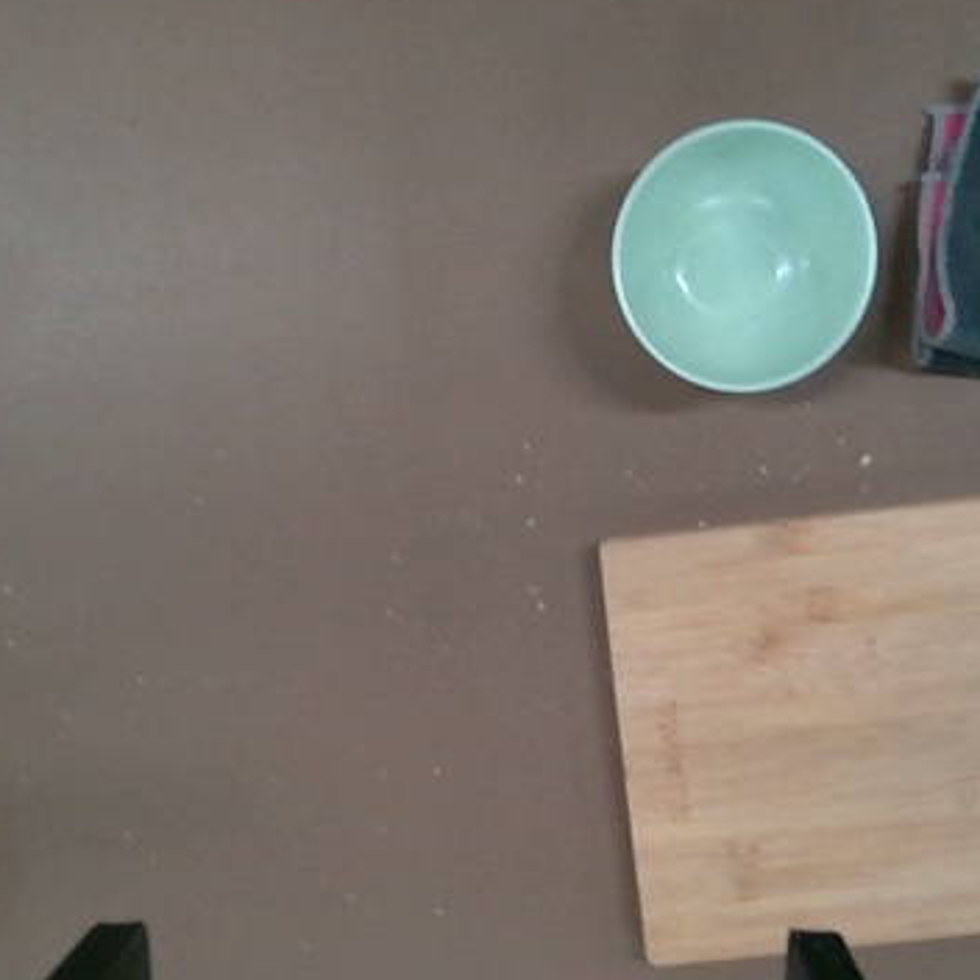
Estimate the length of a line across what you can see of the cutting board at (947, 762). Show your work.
Real size ~ 23.7 cm
Edge pixels: (920, 508), (966, 934)
Size in pixels = sqrt((966 - 920)**2 + (934 - 508)**2) = 428 px
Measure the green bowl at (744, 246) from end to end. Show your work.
Real size ~ 12.0 cm
Edge pixels: (744, 121), (744, 391)
Size in pixels = 391 - 121 = 270 px
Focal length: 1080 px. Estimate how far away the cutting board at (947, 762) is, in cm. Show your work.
Depth = focal length * real size / size in pixels = 1080 * 23.7 / 428 = 59.8 cm
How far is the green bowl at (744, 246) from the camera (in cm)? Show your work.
Depth = focal length * real size / size in pixels = 1080 * 12.0 / 270 = 48.0 cm
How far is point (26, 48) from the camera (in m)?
0.531
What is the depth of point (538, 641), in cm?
57.5
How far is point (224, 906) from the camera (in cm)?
60.7
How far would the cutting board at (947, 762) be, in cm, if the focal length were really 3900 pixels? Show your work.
Depth = focal length * real size / size in pixels = 3900 * 23.7 / 428 = 216.0 cm
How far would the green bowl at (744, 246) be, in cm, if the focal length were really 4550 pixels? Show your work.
Depth = focal length * real size / size in pixels = 4550 * 12.0 / 270 = 202.2 cm
